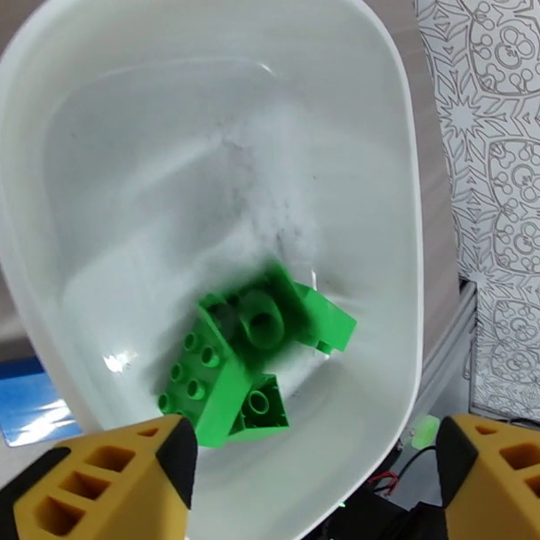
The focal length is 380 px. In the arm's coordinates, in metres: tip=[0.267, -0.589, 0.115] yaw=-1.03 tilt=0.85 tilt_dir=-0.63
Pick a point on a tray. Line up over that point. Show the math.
Tray: at (19, 178)
Going straight down, the gripper lands at: (151, 347)
Error right in the picture ≈ -0.054 m
Error up in the picture ≈ 0.077 m
Picture right, in the arm's axes = (cos(yaw), sin(yaw)) = (cos(-1.03), sin(-1.03)) = (0.515, -0.857)
Picture up, in the arm's axes = (-sin(yaw), cos(yaw)) = (0.857, 0.515)
Move = error right · picture right + error up · picture up = -0.054 · (0.515, -0.857) + 0.077 · (0.857, 0.515) = (0.038, 0.086) m
Target = tip + move = (0.267, -0.589) + (0.038, 0.086) = (0.305, -0.503) m
Length of the move = √(0.038² + 0.086²) = 0.094 m
Lined up to begin with (within 0.02 m)? 0.094 ≥ 0.02, so no
